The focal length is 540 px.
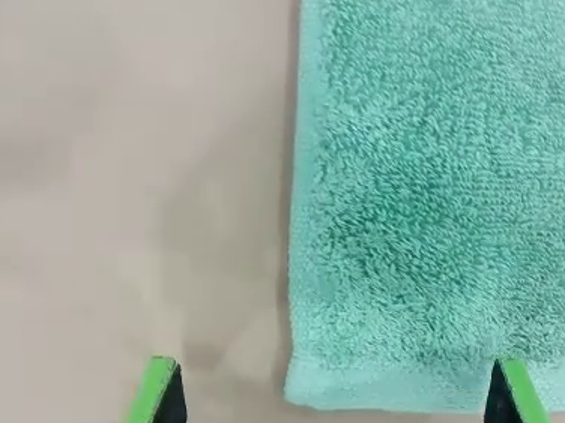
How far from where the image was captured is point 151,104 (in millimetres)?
141

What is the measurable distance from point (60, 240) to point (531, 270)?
135 mm

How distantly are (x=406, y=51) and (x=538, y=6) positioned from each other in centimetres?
3.9

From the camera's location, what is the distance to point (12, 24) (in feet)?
0.457

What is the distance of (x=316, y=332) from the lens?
0.490ft

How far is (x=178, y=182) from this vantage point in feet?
0.476

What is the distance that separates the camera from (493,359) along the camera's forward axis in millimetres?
148

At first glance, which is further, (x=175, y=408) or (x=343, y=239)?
(x=343, y=239)

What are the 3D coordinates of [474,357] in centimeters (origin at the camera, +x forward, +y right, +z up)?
(14.8, 5.5, -4.3)

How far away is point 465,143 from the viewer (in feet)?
0.444

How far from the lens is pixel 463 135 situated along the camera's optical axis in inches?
5.31

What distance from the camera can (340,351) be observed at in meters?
0.151

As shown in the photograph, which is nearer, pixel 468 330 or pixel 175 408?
pixel 175 408

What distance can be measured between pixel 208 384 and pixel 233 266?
0.039 metres

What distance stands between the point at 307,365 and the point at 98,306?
64mm

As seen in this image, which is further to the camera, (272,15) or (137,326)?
(137,326)

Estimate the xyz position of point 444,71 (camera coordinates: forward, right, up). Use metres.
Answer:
(0.131, 0.041, 0.036)

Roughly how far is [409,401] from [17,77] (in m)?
0.150

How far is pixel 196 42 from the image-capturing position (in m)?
0.137

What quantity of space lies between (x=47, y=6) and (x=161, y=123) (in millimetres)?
49

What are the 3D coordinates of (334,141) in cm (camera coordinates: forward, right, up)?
(13.8, 1.3, 1.8)
